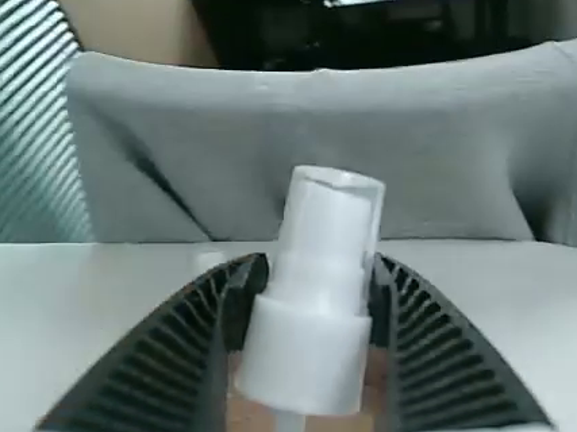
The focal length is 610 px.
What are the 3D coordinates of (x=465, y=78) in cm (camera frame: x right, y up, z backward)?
(12.6, 9.8, -42.3)

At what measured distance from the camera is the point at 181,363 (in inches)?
3.86

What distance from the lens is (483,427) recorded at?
8.3 cm

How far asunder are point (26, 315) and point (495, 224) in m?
0.413

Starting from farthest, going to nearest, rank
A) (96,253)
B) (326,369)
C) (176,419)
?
1. (96,253)
2. (326,369)
3. (176,419)

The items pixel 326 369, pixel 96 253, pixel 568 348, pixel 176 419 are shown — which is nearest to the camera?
pixel 176 419

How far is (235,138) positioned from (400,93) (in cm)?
13.3

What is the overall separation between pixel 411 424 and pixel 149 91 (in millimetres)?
418

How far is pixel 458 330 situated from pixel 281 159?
386mm

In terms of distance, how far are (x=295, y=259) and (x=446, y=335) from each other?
36 mm

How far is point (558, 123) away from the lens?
431 millimetres

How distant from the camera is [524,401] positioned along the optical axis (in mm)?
86

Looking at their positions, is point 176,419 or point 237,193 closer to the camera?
point 176,419

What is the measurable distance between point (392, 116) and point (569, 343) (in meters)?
0.206

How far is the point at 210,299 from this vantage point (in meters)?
0.116

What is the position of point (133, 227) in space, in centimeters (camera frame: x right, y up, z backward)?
(-14.6, -1.0, -58.8)

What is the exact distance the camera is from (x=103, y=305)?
548 mm

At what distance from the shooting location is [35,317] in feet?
1.804

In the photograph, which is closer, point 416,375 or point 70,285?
point 416,375

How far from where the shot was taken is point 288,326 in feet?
0.398

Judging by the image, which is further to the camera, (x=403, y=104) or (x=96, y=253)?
(x=96, y=253)

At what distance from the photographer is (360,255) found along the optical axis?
129 millimetres

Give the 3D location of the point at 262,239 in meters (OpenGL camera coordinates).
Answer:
(-0.023, -0.022, -0.564)
